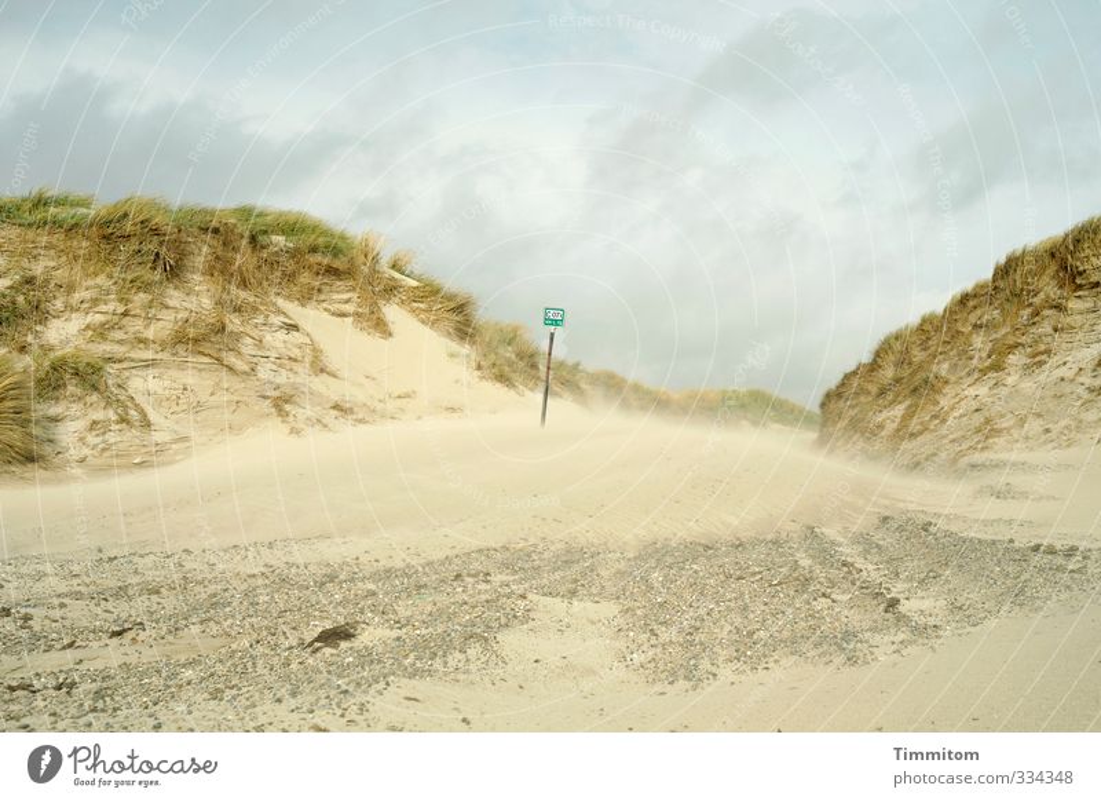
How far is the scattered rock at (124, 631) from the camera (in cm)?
777.0
